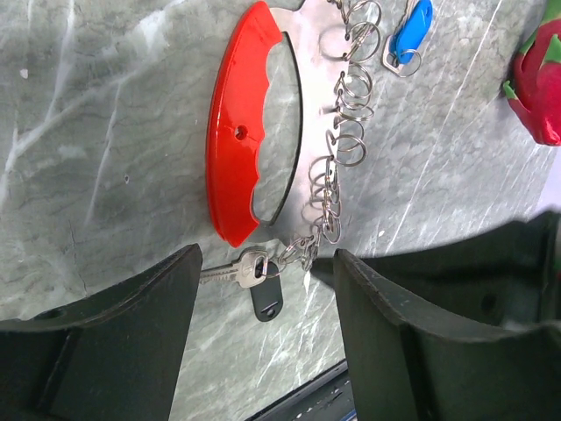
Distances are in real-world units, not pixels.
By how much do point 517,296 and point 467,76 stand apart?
0.250m

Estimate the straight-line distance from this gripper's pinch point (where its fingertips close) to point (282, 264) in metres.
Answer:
0.085

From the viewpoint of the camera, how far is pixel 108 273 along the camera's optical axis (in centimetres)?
15.6

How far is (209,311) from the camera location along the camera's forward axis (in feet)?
0.671

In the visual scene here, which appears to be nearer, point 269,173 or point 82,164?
point 82,164

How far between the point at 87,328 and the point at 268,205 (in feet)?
0.480

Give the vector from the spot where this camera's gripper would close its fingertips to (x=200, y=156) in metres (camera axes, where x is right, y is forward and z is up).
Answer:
(-0.032, 0.017, 0.045)

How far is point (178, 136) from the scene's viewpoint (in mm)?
155

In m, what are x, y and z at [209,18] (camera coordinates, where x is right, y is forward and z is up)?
(-0.030, 0.146, 0.083)

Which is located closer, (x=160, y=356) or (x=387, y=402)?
(x=387, y=402)

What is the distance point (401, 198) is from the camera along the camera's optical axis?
0.302 m

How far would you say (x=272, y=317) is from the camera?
0.788 ft

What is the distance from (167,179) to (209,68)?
2.11 inches

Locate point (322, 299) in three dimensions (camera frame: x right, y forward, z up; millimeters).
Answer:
(35, 278, -70)

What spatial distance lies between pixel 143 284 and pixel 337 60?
16.7 cm

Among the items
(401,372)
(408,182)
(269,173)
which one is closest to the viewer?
(401,372)

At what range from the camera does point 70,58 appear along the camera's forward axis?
0.121 m

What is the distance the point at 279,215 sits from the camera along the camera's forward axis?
21.3 centimetres

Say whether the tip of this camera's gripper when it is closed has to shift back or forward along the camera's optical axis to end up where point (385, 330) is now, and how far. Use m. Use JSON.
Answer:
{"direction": "back", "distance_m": 0.072}

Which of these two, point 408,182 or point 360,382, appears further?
point 408,182

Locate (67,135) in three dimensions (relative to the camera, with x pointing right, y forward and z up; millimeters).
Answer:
(-80, 128, 29)

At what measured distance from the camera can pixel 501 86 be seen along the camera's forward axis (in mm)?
358

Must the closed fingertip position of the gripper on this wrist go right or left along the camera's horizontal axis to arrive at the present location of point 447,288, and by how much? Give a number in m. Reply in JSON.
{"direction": "right", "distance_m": 0.081}

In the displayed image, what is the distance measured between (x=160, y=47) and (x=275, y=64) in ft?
0.196

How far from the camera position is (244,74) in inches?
6.24

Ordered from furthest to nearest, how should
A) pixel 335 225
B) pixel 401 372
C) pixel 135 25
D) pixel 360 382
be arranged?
pixel 335 225 > pixel 135 25 > pixel 360 382 > pixel 401 372
